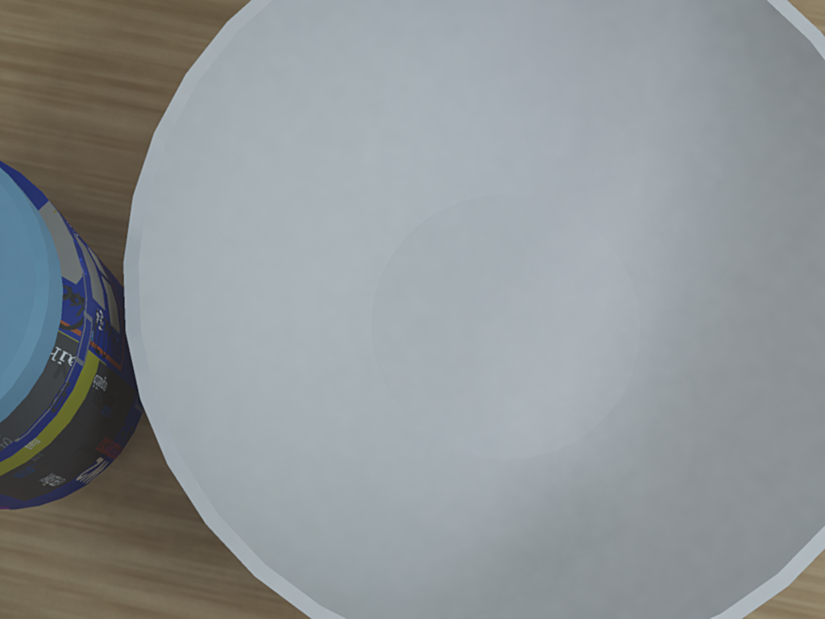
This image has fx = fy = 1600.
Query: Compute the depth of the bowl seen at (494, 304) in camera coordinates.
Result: ~381mm
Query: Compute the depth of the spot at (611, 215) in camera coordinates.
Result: ~384mm
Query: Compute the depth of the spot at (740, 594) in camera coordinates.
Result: ~312mm
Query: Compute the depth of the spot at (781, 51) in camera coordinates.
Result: ~341mm
